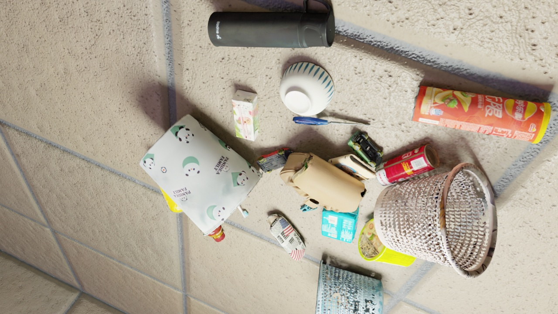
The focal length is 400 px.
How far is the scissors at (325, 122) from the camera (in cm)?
89.6
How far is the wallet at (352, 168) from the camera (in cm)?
93.3
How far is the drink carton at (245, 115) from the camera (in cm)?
96.7
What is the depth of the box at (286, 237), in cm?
122.1
